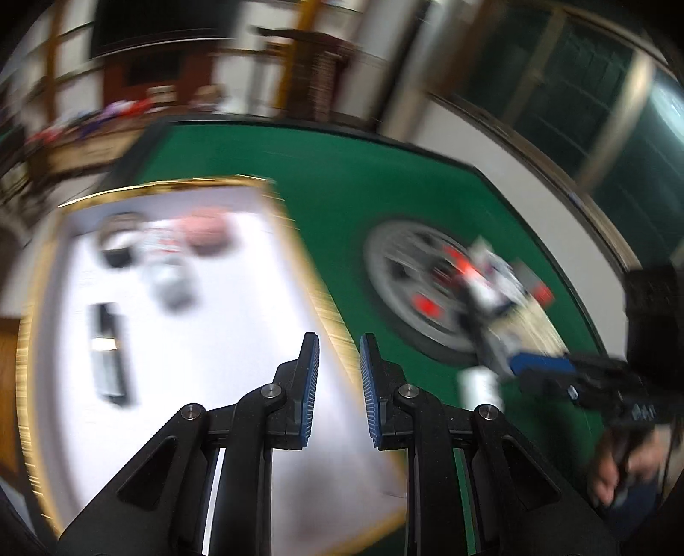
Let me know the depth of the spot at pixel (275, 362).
I'd say 18.3 centimeters.
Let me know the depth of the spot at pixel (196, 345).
I'd say 16.9 centimeters.
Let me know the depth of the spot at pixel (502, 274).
I'd say 29.6 centimeters.
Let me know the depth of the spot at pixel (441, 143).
I'd say 164.2 centimeters.
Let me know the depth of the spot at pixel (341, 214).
I'd say 32.9 centimeters.
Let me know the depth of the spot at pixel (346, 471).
I'd say 14.4 centimeters.
